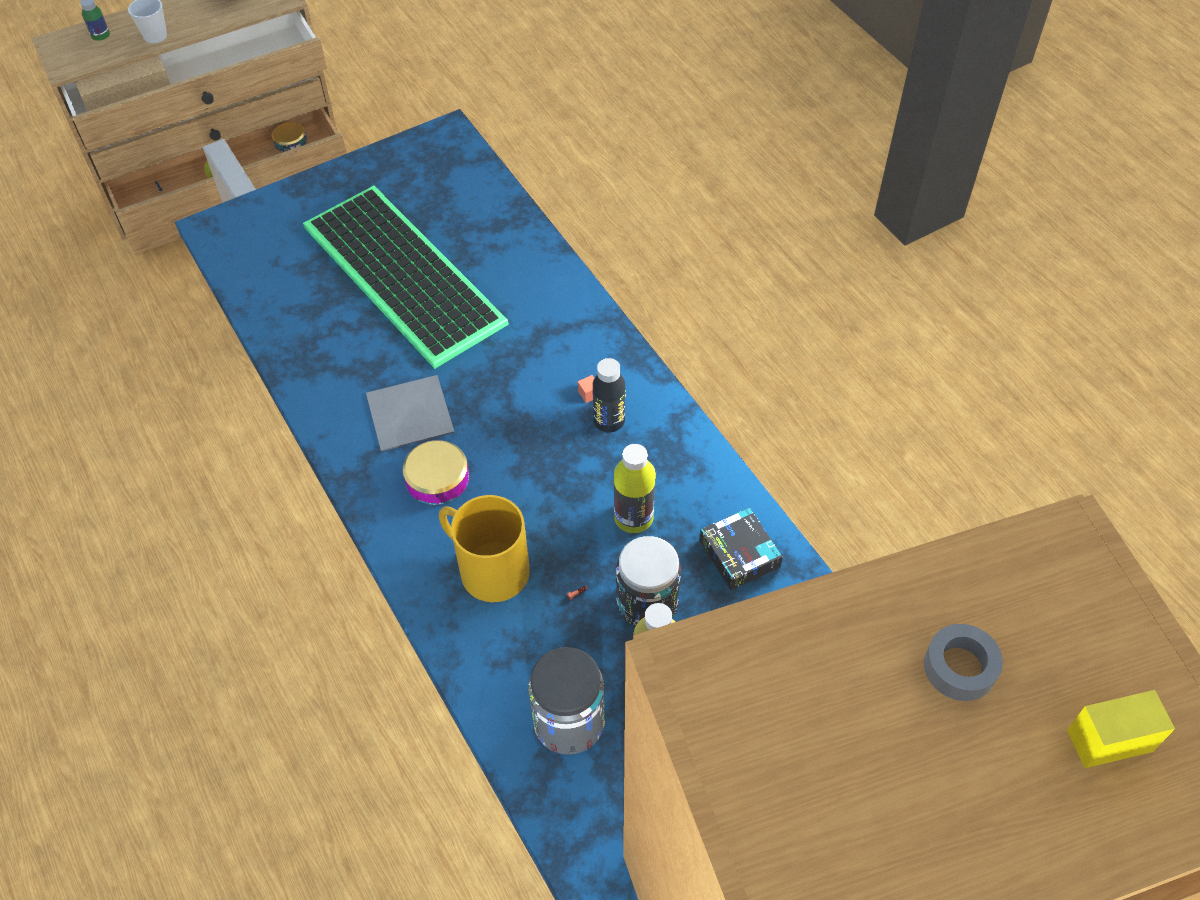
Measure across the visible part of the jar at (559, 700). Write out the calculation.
Real size ≈ 8.1 cm
Edges: (530, 702), (603, 699)
Apparent size = √((603 − 530)² + (702 − 699)²) = 73 px
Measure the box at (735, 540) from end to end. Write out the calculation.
Real size ≈ 8.7 cm
Edges: (722, 520), (758, 576)
Apparent size = √((758 − 722)² + (576 − 520)²) = 67 px
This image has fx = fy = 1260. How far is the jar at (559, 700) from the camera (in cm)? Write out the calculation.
Depth = focal length × real size / apparent size = 1260 × 8.1 / 73 = 139.8 cm
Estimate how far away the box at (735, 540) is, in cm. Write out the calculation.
Depth = focal length × real size / apparent size = 1260 × 8.7 / 67 = 163.6 cm
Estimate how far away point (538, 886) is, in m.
2.303
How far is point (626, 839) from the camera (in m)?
1.319
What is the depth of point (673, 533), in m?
1.632
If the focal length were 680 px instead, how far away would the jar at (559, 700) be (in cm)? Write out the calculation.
Depth = focal length × real size / apparent size = 680 × 8.1 / 73 = 75.5 cm
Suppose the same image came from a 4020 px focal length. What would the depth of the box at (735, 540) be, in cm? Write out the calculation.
Depth = focal length × real size / apparent size = 4020 × 8.7 / 67 = 522.0 cm
